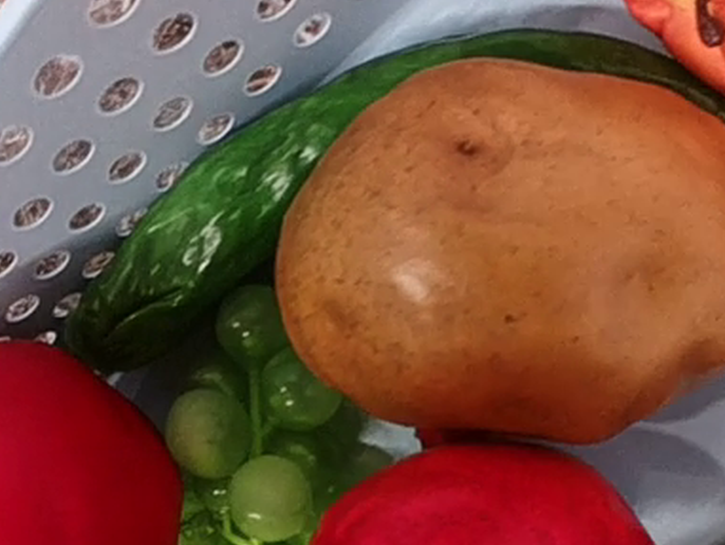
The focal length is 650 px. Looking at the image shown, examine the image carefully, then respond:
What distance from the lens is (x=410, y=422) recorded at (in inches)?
4.27

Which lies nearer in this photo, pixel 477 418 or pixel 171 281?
pixel 477 418

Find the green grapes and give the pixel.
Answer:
(259,515)

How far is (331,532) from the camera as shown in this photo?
0.321 ft

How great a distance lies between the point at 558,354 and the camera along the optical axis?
0.087 meters

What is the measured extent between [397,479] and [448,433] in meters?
0.015

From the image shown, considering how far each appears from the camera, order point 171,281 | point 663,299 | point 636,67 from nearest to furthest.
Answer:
1. point 663,299
2. point 636,67
3. point 171,281

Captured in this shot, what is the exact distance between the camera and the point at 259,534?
0.124 m

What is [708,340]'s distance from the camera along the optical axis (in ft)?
0.275

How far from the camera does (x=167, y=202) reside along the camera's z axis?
0.439ft

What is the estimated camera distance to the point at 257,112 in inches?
5.56

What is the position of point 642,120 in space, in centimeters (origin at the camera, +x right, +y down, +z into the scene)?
(4.0, -2.3, 8.7)

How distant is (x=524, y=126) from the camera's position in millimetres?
92

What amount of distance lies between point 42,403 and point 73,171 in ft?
0.141

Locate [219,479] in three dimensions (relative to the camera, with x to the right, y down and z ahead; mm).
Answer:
(-31, 43, 131)

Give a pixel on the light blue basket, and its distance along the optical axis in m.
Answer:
[59, 135], 0.105 m

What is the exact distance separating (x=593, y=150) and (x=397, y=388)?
4.7cm

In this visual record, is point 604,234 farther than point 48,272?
No
